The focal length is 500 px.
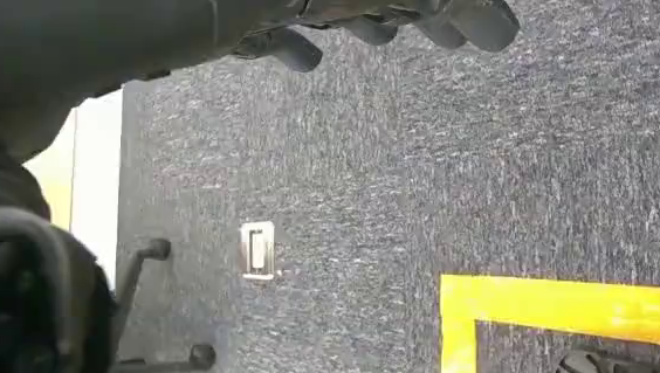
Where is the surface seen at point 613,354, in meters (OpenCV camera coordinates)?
(0.280, 0.167, 0.456)

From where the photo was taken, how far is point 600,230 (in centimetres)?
47.7

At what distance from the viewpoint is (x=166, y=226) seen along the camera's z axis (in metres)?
1.238

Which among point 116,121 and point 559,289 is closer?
point 559,289

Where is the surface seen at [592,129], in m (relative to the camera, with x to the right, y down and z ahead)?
(0.272, -0.060, 0.490)

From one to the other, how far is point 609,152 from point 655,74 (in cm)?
8.5

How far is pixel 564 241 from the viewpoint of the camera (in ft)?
1.662

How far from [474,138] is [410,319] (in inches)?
10.18

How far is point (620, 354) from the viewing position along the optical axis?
45.1cm

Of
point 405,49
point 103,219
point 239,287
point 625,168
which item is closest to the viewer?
point 625,168

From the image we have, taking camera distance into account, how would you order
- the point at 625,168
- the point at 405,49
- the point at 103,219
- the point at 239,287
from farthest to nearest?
1. the point at 103,219
2. the point at 239,287
3. the point at 405,49
4. the point at 625,168

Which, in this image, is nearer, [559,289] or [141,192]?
[559,289]

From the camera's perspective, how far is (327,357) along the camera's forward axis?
2.599ft

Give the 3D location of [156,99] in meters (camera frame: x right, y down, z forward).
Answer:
(-0.421, -0.212, 1.306)

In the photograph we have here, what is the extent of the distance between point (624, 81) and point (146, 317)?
1195mm

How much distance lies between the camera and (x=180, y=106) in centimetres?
120.4

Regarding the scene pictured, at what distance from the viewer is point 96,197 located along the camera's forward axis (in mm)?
1483

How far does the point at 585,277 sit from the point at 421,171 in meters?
0.253

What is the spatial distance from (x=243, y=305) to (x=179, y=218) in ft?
1.043

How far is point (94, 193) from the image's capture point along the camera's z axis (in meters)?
1.482

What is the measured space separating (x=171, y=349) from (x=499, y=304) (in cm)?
87.7

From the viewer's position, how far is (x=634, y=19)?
1.529 ft

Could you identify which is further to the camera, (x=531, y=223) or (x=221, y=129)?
(x=221, y=129)
